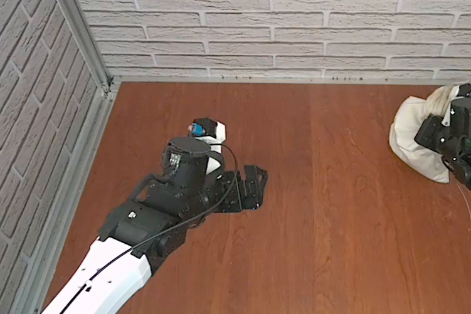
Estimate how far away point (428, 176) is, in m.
1.019
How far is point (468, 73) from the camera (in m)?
1.234
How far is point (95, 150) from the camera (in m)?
1.092
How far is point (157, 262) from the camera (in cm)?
54.2
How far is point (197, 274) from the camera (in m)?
0.902
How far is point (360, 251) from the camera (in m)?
0.936
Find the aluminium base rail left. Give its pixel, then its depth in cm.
(57, 212), 103.7 cm
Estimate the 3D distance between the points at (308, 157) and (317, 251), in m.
0.241
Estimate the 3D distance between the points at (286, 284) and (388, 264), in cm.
20.8
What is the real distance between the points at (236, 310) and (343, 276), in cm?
21.6
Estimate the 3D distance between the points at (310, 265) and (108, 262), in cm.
49.8
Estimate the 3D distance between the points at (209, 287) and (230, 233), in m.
0.115
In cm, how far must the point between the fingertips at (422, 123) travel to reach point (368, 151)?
15.8
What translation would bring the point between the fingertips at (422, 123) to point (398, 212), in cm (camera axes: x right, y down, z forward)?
-5.1, 19.2, 0.2
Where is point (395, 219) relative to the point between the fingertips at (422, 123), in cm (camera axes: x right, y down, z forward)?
-6.1, 20.6, -1.0
